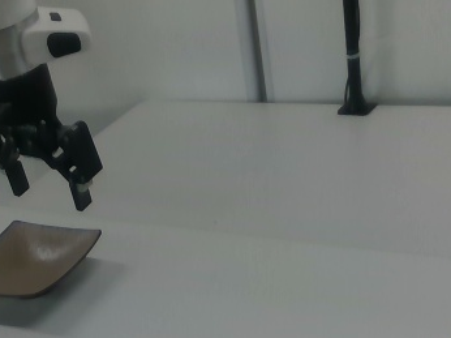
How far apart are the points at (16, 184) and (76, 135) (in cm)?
13.7
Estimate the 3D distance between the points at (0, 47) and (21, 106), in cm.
6.6
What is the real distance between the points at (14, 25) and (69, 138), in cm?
12.3
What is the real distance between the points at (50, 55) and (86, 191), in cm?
15.6
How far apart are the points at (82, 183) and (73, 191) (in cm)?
1.4
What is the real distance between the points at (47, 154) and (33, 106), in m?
0.057
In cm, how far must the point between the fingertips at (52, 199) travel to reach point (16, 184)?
4.7
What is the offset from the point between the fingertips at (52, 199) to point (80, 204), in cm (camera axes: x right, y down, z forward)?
3.6, 0.9, -3.4
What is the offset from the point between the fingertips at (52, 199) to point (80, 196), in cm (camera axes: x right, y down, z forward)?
3.7, 0.1, -3.9
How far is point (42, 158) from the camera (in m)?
0.843
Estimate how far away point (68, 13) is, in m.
0.798
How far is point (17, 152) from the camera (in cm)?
86.8
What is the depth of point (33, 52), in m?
0.763
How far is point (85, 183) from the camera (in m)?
0.865
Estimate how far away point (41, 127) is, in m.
0.822
